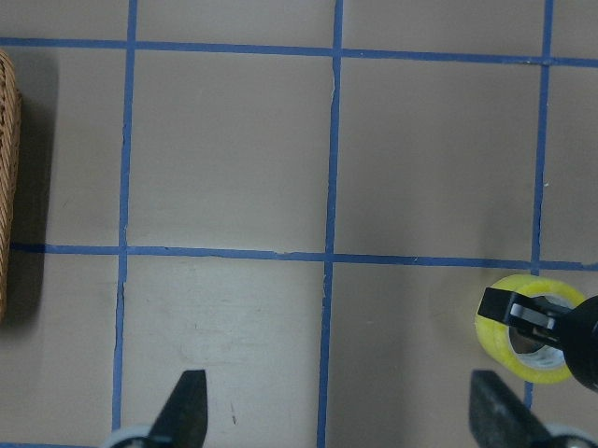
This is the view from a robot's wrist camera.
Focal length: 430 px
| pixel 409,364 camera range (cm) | 50 |
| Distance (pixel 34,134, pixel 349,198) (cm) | 37 |
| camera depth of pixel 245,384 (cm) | 50 |
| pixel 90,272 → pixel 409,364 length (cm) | 38 |
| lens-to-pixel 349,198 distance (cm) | 50 |
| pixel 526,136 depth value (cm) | 50 |
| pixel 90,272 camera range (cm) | 49 |
